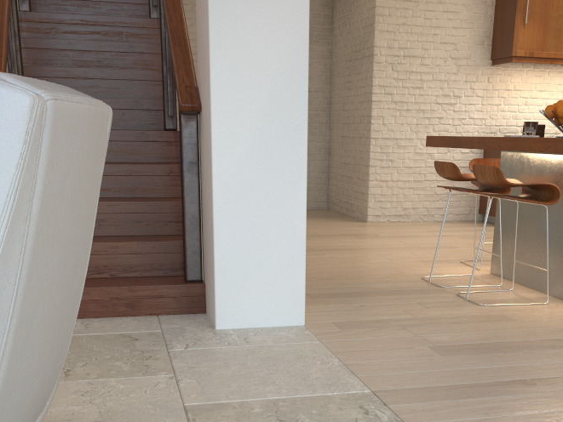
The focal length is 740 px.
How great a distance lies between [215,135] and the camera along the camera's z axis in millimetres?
3492

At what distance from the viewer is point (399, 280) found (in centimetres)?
490

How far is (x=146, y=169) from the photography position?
14.8ft

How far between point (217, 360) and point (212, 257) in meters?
0.65

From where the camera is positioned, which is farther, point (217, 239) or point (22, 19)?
point (22, 19)

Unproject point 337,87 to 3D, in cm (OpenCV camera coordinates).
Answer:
(68, -144, 931)

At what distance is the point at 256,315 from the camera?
361cm

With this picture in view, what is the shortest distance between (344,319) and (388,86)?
4.78 m

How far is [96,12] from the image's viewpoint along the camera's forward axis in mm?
5831

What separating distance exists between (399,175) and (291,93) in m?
4.88

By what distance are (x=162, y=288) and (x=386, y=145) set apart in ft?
15.8

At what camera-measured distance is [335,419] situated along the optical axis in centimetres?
239

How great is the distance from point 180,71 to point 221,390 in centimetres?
187

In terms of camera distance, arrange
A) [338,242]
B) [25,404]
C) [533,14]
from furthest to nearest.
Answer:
[533,14], [338,242], [25,404]

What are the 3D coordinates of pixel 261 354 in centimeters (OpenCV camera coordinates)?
(-9, 61, 316)

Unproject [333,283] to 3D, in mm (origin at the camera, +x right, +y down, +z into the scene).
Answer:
(332, 462, 4763)

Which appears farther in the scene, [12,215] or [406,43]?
[406,43]

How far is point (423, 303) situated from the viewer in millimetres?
4203

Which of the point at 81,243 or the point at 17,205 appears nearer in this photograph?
the point at 17,205

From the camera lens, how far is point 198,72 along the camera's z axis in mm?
3845

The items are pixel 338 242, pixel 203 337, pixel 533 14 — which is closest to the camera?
pixel 203 337

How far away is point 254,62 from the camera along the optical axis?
350 cm

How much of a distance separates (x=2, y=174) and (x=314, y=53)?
8.56 meters
